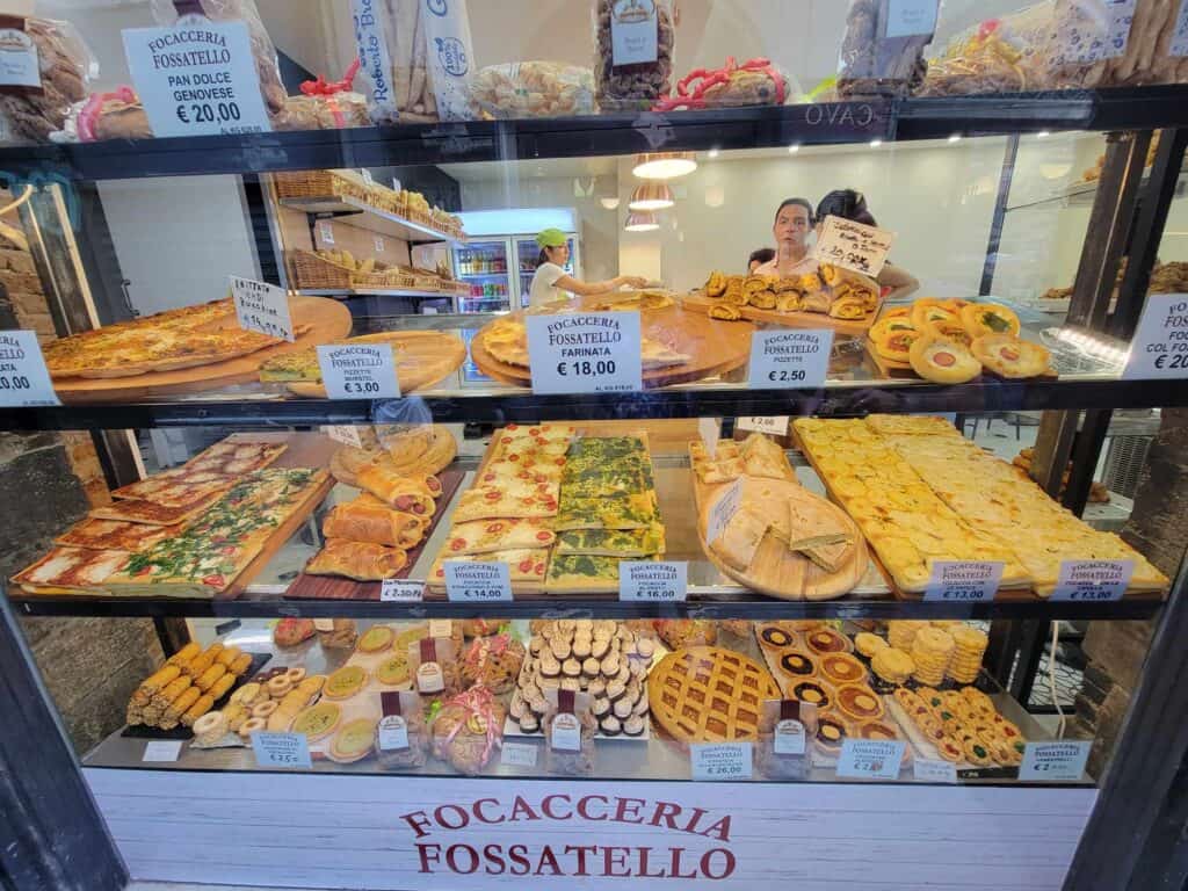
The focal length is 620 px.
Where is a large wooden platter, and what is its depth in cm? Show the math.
Location: (217, 374)
Endpoints: (65, 401), (348, 318)
Size in pixels = sqrt((348 - 65)^2 + (401 - 318)^2) = 295 px
Physical size: about 48.8 cm
Distance = focal length * physical size / size in pixels = 620 * 48.8 / 295 = 102.6 cm
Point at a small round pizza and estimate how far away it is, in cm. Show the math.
Location: (1011, 355)
Endpoints: (970, 347), (1048, 363)
Size in pixels = sqrt((1048 - 970)^2 + (363 - 347)^2) = 80 px
Physical size: about 12.2 cm
Distance = focal length * physical size / size in pixels = 620 * 12.2 / 80 = 94.5 cm
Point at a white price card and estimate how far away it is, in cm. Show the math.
Location: (197, 78)
Endpoints: (124, 40), (270, 124)
Size in pixels = sqrt((270 - 124)^2 + (124 - 40)^2) = 168 px
Physical size: about 23.4 cm
Distance = focal length * physical size / size in pixels = 620 * 23.4 / 168 = 86.4 cm
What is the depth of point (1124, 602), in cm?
103.7
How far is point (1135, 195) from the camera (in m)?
1.077
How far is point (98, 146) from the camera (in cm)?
87.7
